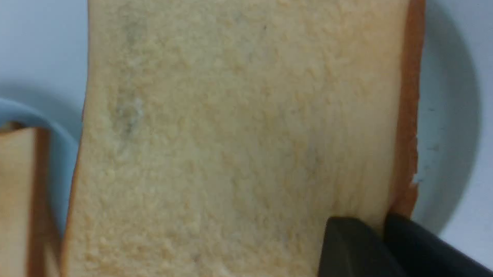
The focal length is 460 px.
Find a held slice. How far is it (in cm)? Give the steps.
Position in the image: (245, 125)
Opposite edges: (83, 116), (416, 138)
Span in pixels = √((416 - 83)² + (138 - 116)²) = 334 px
Real span ≈ 10.1 cm
Depth = focal length × real span / span in pixels = 460 × 10.1 / 334 = 13.9 cm
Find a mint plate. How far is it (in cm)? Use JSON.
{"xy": [446, 125], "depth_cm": 23.0}
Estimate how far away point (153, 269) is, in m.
0.142
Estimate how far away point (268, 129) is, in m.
0.129
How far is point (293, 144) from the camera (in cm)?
12.5
